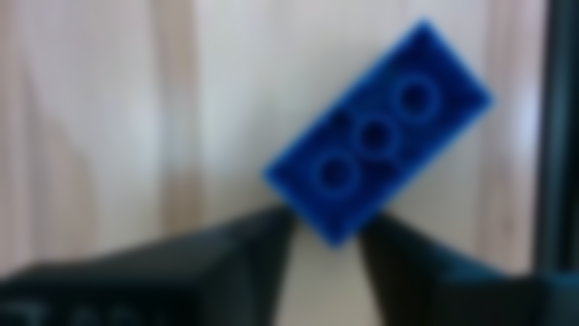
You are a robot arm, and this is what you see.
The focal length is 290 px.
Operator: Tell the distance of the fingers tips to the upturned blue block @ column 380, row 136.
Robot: Approximately 1.7 inches
